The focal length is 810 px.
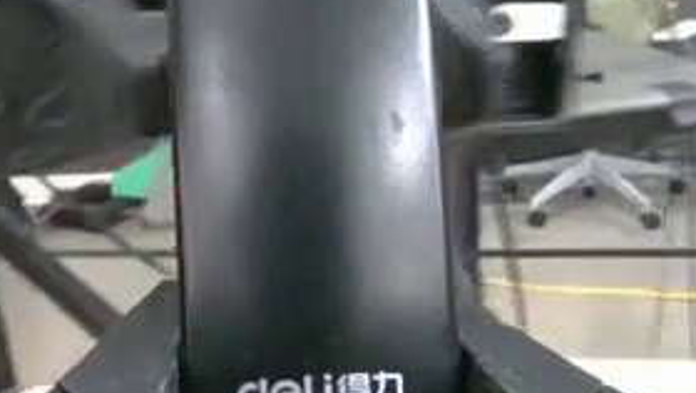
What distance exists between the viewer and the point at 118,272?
10.379ft

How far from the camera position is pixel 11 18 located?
6.37 inches

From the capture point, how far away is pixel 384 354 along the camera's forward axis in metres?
0.085

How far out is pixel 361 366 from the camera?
85 mm

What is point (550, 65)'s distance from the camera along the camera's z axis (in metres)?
0.223

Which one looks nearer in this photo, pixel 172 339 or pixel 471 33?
pixel 172 339

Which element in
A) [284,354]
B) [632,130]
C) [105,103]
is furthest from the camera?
[632,130]

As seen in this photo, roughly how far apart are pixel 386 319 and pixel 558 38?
15.6 centimetres

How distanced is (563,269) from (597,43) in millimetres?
1689

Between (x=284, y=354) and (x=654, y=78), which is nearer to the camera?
(x=284, y=354)

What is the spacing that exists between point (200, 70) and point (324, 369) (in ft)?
0.112

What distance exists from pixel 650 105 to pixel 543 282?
6.176ft

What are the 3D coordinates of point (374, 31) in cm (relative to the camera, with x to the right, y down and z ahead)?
(0.3, -1.8, 9.0)

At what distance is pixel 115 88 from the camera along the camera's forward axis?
0.145 metres

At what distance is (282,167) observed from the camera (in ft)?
0.282

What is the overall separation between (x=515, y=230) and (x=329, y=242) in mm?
3261

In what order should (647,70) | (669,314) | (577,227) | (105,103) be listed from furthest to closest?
(577,227) → (669,314) → (647,70) → (105,103)

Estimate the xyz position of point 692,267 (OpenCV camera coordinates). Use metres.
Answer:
(1.149, 0.238, 2.898)

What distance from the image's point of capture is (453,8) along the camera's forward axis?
0.154 meters

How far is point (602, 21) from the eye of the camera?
10.334 feet

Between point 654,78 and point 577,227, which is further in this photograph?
point 577,227

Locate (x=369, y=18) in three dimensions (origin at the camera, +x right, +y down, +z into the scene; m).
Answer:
(0.002, -0.020, 0.090)
